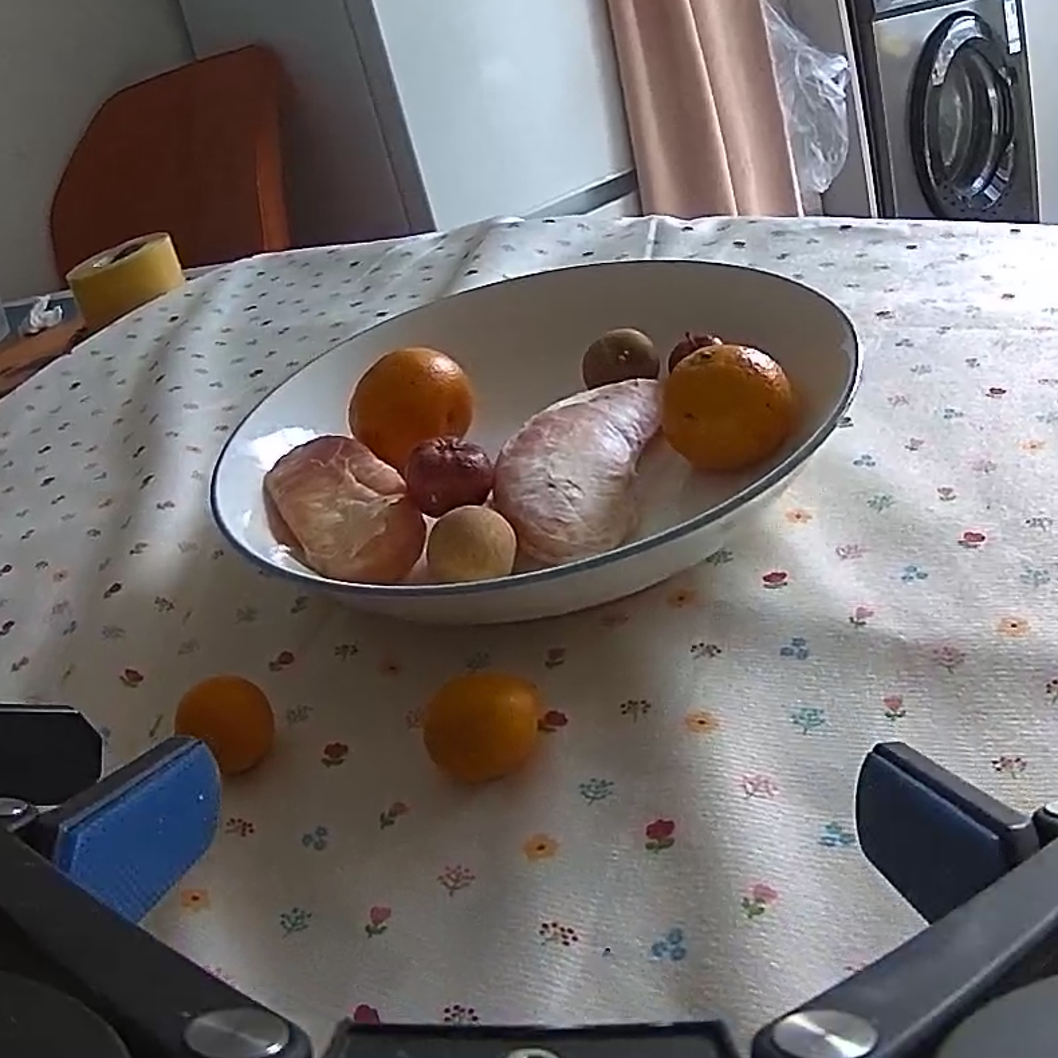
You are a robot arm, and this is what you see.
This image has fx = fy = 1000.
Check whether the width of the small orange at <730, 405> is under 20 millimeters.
no

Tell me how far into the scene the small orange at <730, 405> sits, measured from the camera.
288 millimeters

